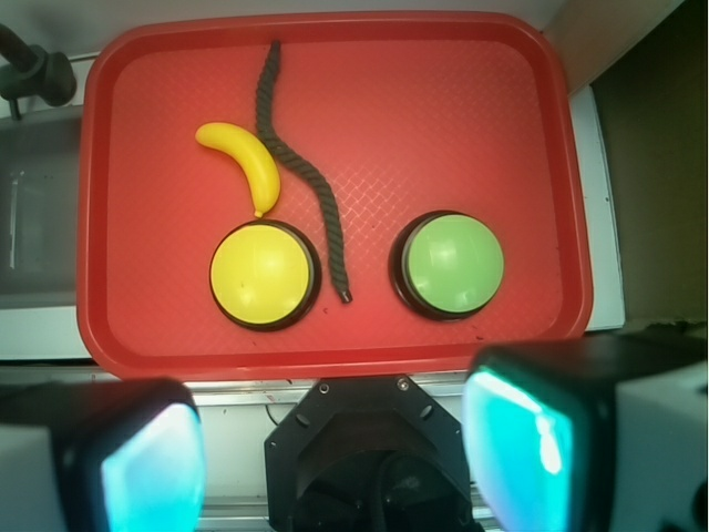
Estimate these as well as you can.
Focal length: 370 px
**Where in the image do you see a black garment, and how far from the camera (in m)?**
No black garment in view, so I can't say.

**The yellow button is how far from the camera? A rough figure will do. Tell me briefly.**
Close to 0.26 m.

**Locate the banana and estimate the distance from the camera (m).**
(246,161), 0.29 m

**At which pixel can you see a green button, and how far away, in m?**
(453,264), 0.27 m

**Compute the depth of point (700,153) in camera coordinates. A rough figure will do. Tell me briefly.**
About 0.24 m from the camera.

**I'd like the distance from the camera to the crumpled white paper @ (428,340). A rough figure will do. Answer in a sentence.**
The camera can't see the crumpled white paper from here.

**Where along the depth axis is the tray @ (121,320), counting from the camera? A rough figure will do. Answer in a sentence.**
Its depth is about 0.30 m.

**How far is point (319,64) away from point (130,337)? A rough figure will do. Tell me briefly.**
Straight line: 0.29 m.

